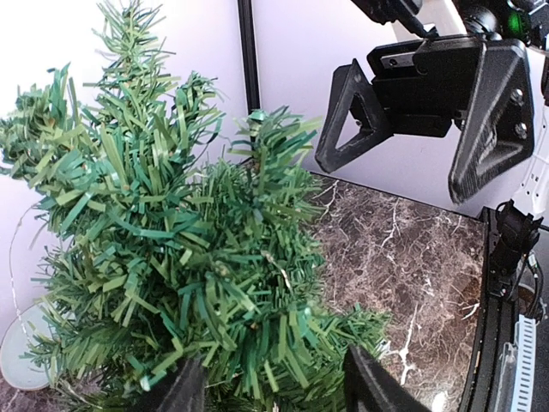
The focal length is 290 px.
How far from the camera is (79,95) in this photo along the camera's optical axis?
463 mm

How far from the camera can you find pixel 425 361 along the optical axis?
1.152 feet

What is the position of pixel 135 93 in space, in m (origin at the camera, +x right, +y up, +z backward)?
(-0.058, 0.050, -0.115)

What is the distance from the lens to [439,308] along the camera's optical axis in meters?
0.424

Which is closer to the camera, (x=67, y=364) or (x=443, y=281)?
(x=67, y=364)

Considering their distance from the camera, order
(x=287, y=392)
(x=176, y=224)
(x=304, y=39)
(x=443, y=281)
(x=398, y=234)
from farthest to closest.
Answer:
(x=304, y=39) → (x=398, y=234) → (x=443, y=281) → (x=287, y=392) → (x=176, y=224)

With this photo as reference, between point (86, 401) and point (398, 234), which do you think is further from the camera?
point (398, 234)

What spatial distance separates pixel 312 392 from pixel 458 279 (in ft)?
1.622

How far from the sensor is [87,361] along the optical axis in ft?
0.334

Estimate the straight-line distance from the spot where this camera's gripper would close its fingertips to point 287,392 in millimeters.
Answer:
43

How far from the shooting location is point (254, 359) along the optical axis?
8.9 centimetres

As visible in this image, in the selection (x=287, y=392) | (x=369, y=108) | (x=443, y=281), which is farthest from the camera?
(x=443, y=281)

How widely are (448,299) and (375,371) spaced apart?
1.581ft

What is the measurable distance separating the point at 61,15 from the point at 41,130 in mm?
549

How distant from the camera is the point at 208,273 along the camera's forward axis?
0.090 m

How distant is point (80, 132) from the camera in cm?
7.3

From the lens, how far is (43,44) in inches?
14.24

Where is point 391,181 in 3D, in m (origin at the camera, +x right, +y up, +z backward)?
(0.349, 0.072, -0.775)

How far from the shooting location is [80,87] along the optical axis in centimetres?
45.7

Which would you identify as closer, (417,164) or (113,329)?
(113,329)

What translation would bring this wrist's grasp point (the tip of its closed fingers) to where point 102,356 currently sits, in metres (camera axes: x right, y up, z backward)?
(-0.076, -0.013, -0.013)

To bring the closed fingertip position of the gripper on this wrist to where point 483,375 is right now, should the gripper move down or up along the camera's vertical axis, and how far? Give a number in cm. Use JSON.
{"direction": "down", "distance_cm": 19.7}

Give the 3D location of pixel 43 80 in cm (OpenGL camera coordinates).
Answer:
(-40.4, 22.9, -38.9)

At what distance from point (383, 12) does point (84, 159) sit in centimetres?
16.3

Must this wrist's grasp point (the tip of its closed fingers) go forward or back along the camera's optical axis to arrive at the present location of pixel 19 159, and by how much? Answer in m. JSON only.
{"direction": "back", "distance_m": 0.028}

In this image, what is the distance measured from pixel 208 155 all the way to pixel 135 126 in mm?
742

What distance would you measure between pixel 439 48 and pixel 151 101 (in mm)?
159
